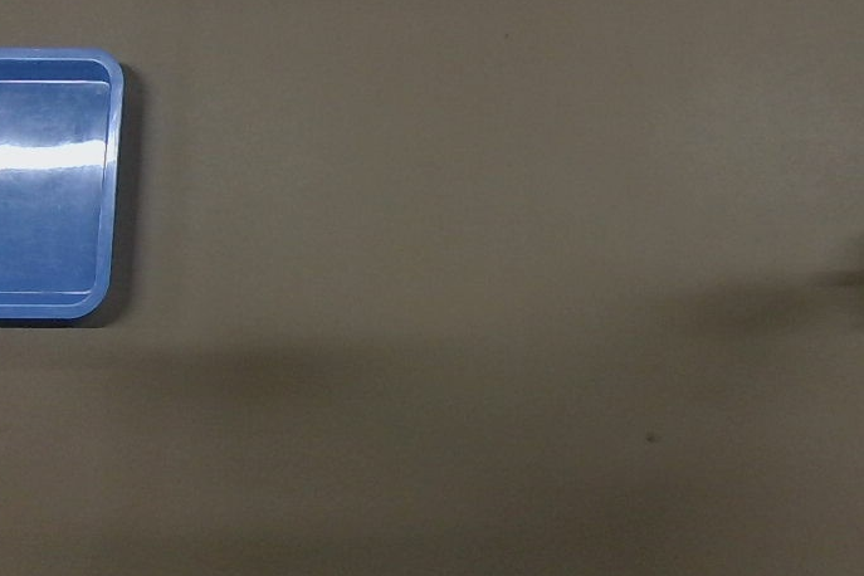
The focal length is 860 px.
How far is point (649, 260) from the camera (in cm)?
87.8
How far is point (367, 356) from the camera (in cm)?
85.7
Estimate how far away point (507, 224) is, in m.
0.883
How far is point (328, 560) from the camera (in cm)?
82.6
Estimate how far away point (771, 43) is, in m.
0.912
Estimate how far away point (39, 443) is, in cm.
83.3
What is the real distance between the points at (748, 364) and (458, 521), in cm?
32.5
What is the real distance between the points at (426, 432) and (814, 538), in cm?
39.2
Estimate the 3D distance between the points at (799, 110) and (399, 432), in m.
0.525
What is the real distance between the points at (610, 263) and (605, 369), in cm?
10.6
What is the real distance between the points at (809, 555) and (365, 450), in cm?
44.2
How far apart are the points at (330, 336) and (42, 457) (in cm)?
29.6
